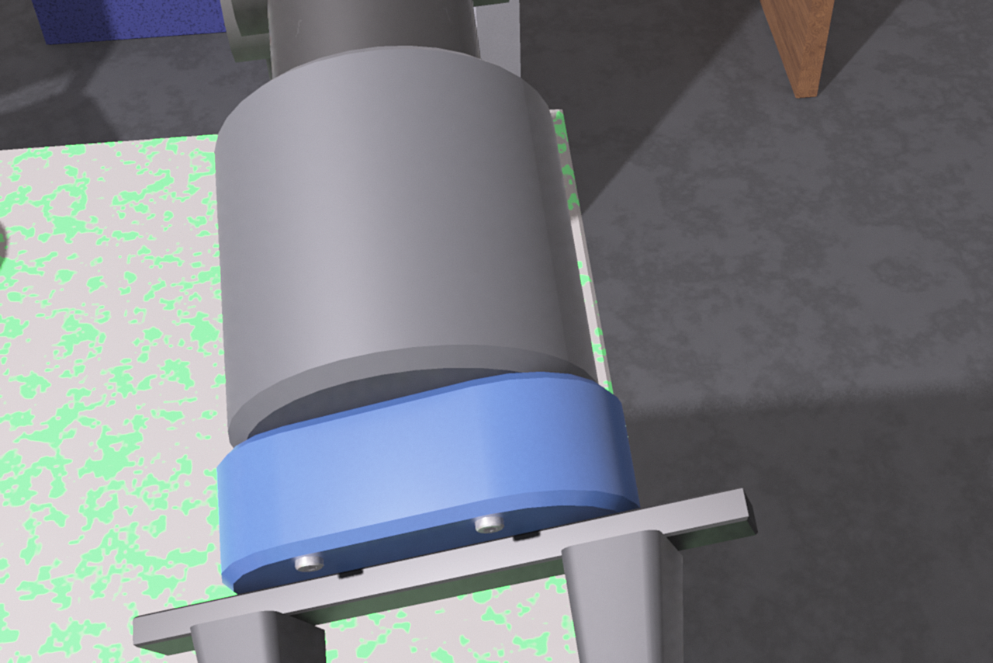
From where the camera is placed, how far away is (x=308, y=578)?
0.25 meters

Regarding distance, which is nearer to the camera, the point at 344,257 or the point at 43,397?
the point at 344,257

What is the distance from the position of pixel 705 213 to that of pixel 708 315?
18.8 centimetres

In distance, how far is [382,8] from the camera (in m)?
0.28

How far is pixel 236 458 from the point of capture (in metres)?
0.25

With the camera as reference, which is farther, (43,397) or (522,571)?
(43,397)

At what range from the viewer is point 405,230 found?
0.24 m

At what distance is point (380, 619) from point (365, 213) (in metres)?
0.28

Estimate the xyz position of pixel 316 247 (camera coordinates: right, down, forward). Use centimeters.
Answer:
(-3.2, -1.5, 24.0)

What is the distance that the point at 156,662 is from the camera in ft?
1.59

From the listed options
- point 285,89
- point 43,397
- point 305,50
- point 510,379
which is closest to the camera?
point 510,379

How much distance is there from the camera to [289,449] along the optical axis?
242 millimetres

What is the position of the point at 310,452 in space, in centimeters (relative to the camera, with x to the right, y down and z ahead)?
(-3.3, 2.2, 24.0)

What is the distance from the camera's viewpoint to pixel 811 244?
1774mm

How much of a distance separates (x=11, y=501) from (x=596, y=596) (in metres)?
0.37

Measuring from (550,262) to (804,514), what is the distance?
130.0 cm

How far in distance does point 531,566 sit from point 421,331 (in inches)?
1.84

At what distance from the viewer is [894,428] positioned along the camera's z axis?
156.6cm

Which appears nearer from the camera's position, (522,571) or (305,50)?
(522,571)

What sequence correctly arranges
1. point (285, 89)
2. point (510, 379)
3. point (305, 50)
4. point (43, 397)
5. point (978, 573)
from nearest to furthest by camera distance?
point (510, 379), point (285, 89), point (305, 50), point (43, 397), point (978, 573)

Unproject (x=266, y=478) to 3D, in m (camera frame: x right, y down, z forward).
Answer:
(-0.041, 0.026, 0.242)

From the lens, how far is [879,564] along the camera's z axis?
4.737 ft

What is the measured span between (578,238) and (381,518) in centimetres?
40.5
